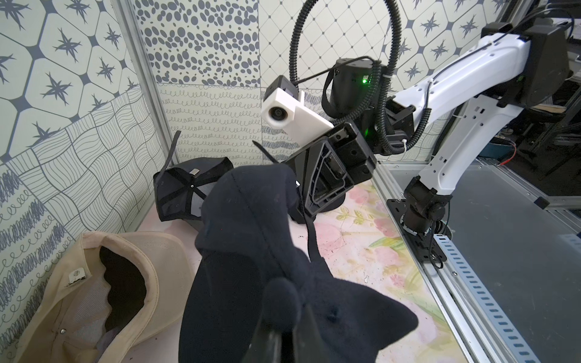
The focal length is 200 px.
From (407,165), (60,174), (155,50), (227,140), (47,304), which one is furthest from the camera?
(407,165)

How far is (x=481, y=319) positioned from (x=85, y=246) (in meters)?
0.758

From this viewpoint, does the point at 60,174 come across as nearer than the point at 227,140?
Yes

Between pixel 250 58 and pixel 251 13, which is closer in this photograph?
pixel 251 13

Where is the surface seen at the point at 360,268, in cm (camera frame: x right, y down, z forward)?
(17.5, 20.3, 48.0)

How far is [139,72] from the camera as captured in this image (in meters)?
0.588

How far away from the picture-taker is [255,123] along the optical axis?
71.5 cm

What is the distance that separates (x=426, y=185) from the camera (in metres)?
0.478

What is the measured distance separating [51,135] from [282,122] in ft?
1.418

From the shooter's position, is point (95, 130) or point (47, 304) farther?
point (95, 130)

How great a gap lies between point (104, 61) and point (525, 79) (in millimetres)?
817

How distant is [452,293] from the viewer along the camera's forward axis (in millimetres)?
449

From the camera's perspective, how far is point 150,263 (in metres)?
0.402

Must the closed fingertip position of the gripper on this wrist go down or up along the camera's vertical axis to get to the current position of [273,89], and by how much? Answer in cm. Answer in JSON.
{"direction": "up", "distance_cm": 14.1}

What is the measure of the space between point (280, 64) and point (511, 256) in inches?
30.65

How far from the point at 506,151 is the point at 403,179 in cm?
48.6

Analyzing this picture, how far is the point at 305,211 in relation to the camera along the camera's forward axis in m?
0.207

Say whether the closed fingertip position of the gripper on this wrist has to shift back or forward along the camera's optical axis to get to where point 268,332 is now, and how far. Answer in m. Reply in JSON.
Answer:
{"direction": "back", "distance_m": 0.029}

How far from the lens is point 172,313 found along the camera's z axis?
366 mm

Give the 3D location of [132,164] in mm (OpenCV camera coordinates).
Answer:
(-431, -33, 573)

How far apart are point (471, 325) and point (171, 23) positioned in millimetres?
952

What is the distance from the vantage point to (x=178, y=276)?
421mm

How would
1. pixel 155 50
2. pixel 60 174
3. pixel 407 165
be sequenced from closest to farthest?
pixel 60 174 → pixel 155 50 → pixel 407 165

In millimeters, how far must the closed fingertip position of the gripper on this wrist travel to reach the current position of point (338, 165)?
166

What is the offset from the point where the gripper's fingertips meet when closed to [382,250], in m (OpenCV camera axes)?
(0.245, 0.127, 0.425)

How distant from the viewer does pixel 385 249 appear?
52.3 cm

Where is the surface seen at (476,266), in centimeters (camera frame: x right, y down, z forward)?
(46.2, 20.5, 49.4)
